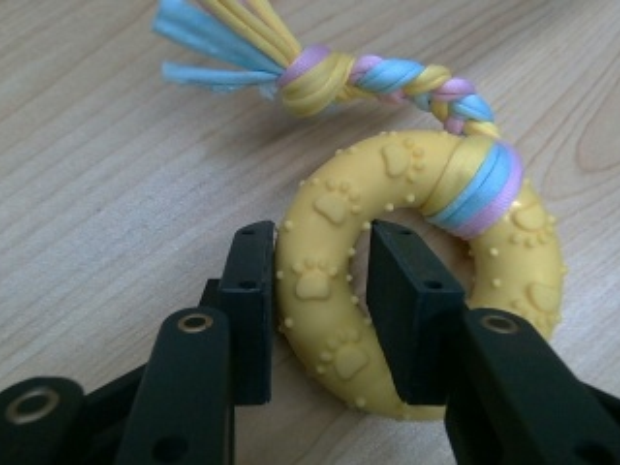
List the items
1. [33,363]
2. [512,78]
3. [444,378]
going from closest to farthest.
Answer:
[444,378]
[33,363]
[512,78]

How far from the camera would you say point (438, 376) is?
76 mm

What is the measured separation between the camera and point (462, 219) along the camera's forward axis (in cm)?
9.3

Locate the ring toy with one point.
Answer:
(316, 285)

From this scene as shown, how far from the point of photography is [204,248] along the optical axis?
11.7cm

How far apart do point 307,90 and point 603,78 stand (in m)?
0.106

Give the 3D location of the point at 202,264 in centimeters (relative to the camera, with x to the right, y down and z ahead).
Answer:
(-3.0, 0.9, 11.6)

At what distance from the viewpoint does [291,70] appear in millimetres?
92

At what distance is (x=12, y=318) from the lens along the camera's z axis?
0.109 meters

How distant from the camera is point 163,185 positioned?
0.396 feet

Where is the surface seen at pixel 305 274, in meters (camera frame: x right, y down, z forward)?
(-0.001, 0.008, 0.086)

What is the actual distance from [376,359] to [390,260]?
2.0 centimetres

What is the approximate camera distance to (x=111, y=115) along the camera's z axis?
125mm

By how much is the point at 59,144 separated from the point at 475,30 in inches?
5.39

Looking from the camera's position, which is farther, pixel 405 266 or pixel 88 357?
pixel 88 357

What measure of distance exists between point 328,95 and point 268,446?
88mm

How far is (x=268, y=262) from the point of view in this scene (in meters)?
0.083

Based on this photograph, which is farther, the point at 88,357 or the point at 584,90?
the point at 584,90
